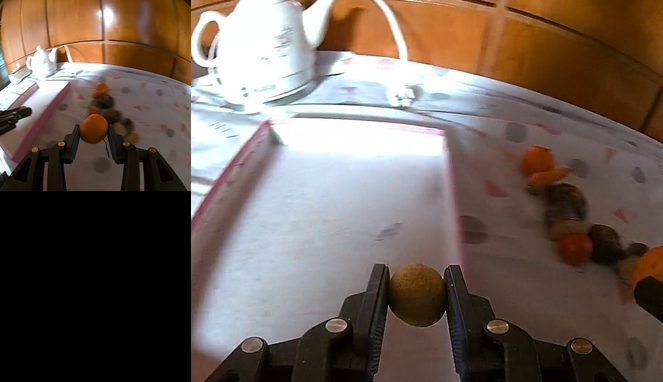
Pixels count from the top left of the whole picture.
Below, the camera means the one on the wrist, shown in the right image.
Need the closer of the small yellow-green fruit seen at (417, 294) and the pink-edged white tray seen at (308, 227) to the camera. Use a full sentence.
From the camera's viewpoint, the closer of the small yellow-green fruit seen at (417, 294) and the pink-edged white tray seen at (308, 227) is the small yellow-green fruit.

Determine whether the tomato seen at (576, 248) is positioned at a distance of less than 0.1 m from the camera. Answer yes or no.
No.

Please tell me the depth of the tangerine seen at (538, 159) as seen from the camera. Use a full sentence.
Relative to the camera, the tangerine seen at (538, 159) sits at a depth of 0.283 m.

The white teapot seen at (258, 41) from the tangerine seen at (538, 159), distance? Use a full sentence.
The estimated distance from the tangerine seen at (538, 159) to the white teapot seen at (258, 41) is 0.363 m.

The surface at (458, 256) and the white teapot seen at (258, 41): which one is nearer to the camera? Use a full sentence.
Between the surface at (458, 256) and the white teapot seen at (258, 41), the one more in the foreground is the surface at (458, 256).

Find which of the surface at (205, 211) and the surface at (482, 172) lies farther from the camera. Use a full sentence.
Of the surface at (205, 211) and the surface at (482, 172), the camera is farther from the surface at (482, 172).

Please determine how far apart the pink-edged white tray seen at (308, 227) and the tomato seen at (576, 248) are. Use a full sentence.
A straight line from the pink-edged white tray seen at (308, 227) to the tomato seen at (576, 248) would be 0.212 m long.

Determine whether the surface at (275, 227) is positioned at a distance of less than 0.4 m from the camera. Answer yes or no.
Yes.

